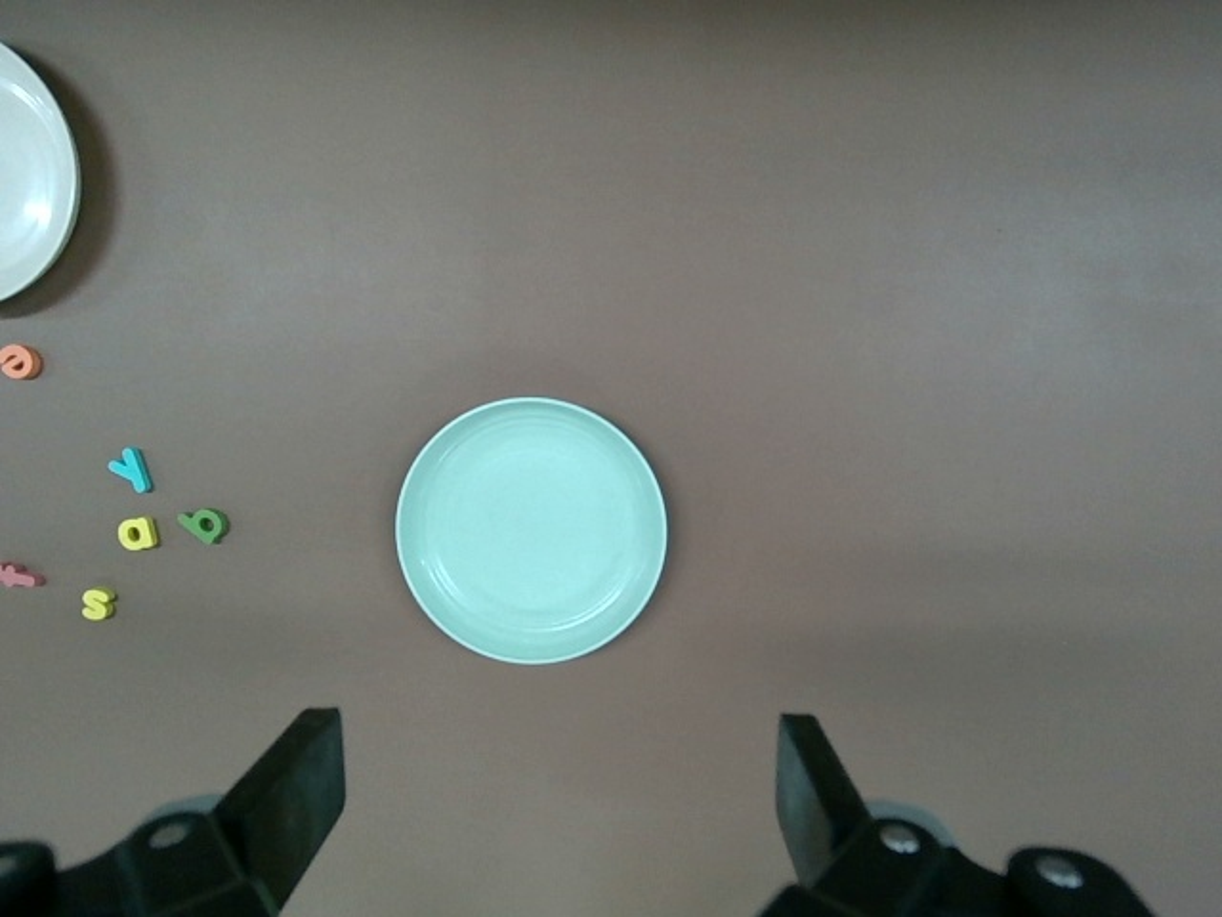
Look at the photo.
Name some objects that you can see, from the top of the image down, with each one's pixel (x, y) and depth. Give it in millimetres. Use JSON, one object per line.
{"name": "blue letter", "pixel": [132, 467], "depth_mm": 563}
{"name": "turquoise plate", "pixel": [529, 530], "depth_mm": 561}
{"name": "yellow letter", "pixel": [136, 533], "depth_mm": 574}
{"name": "yellow letter", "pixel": [98, 600], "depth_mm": 574}

